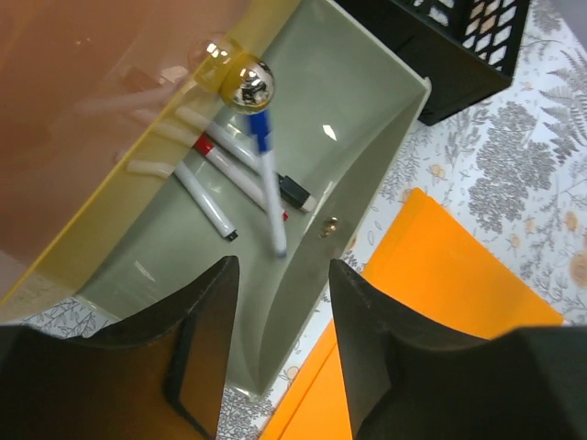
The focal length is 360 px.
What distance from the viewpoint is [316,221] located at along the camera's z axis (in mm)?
262

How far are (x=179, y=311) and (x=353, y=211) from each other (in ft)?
0.503

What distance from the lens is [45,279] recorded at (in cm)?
9.6

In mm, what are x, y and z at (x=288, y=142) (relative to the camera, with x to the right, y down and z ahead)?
(2, -59, 265)

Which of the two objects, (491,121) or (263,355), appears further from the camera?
(491,121)

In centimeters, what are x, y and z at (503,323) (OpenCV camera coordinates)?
(21.2, 9.7, 34.6)

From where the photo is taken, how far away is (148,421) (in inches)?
2.47

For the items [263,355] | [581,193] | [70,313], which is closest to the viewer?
[263,355]

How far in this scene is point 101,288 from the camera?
0.165m

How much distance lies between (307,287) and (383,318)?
0.420 feet

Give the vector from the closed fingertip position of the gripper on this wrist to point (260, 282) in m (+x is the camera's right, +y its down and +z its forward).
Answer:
(-0.017, 0.024, 0.107)

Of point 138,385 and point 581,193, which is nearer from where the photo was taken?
point 138,385

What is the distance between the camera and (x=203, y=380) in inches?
3.57

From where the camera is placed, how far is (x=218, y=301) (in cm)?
10.9

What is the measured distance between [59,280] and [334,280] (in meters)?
0.091

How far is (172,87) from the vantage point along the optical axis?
3.58 inches

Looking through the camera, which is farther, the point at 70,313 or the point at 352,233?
the point at 70,313

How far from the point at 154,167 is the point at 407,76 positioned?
17.7 cm

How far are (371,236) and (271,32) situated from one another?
0.193 metres

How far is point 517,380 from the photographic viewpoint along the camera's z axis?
0.034m

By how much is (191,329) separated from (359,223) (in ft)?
0.471

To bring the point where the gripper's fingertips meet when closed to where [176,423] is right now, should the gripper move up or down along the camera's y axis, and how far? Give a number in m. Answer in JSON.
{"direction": "down", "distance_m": 0.024}

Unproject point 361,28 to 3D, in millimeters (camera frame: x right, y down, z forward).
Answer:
(46, -119, 219)

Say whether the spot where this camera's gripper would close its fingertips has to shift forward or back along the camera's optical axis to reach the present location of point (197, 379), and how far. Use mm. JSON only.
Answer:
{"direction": "back", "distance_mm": 64}

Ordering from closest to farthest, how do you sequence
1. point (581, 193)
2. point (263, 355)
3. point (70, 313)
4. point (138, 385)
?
1. point (138, 385)
2. point (263, 355)
3. point (70, 313)
4. point (581, 193)

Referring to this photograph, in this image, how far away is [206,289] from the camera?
105 millimetres

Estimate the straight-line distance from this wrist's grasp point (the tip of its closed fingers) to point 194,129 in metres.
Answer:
0.068
